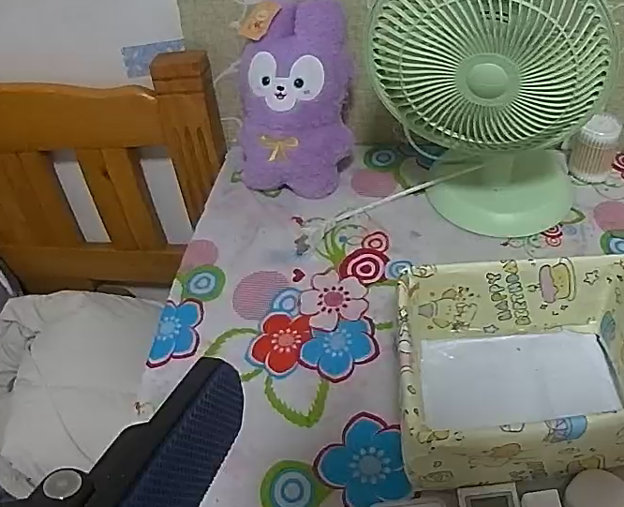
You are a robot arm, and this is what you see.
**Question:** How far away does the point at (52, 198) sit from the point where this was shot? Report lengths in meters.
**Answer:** 0.877

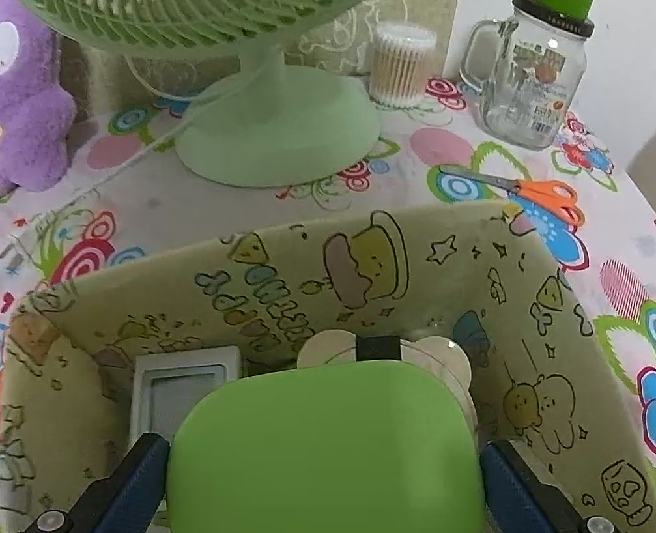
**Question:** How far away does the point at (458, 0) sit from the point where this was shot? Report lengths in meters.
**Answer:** 0.344

